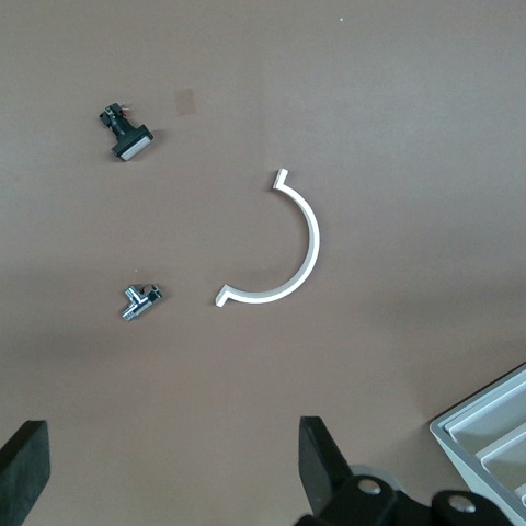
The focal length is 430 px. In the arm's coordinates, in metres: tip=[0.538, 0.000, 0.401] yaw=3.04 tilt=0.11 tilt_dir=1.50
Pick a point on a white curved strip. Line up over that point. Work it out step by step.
White curved strip: pixel (229, 293)
Where the gripper would land: (193, 254)
Gap right in the picture ≈ 0.045 m
Gap up in the picture ≈ -0.050 m
Picture right, in the arm's axes = (cos(yaw), sin(yaw)) = (cos(3.04), sin(3.04)) = (-0.995, 0.101)
Picture up, in the arm's axes = (-sin(yaw), cos(yaw)) = (-0.101, -0.995)
Move = gap right × picture right + gap up × picture up = 0.045 × (-0.995, 0.101) + (-0.050) × (-0.101, -0.995) = (-0.040, 0.054) m
Target = tip + move = (0.538, 0.000) + (-0.040, 0.054) = (0.498, 0.054) m
Distance to move = √((-0.040)² + 0.054²) = 0.067 m
Lined up before moving (within 0.02 m)? 0.067 ≥ 0.02, so no
